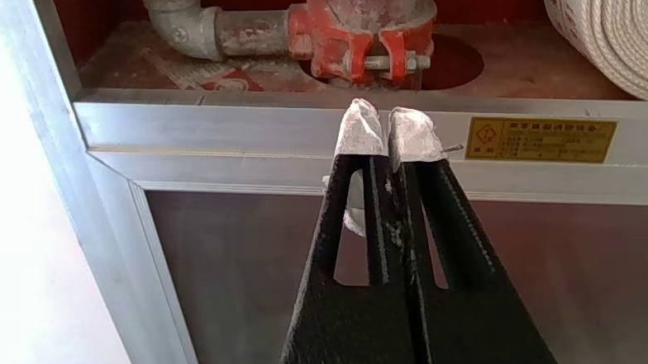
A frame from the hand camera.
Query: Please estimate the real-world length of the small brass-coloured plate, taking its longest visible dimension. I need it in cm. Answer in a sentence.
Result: It's about 9.3 cm long.
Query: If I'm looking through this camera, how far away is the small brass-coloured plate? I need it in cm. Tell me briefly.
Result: 35.2 cm.
